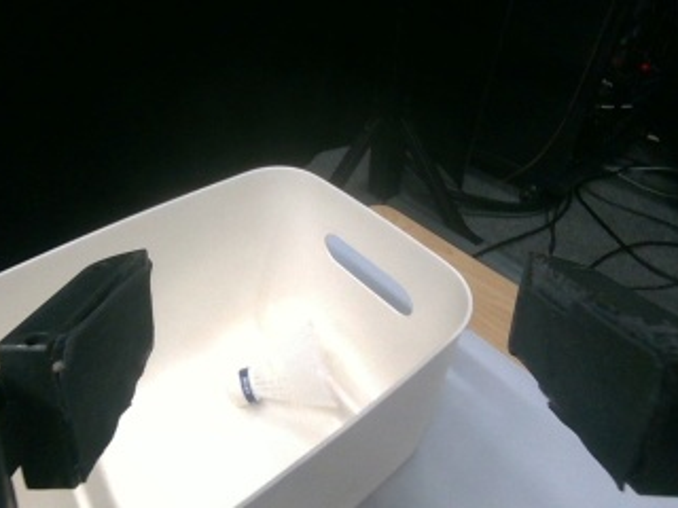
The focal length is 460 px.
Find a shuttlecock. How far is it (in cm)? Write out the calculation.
Location: (287, 375)
Endpoints: (231, 398), (324, 364)
Apparent span = sqrt((324 - 231)**2 + (398 - 364)**2) = 99 px
True span ~ 7.6 cm
Distance from the camera = focal length * true span / apparent span = 460 * 7.6 / 99 = 35.3 cm
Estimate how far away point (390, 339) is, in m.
0.308
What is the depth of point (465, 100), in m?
1.339
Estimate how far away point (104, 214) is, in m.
1.217
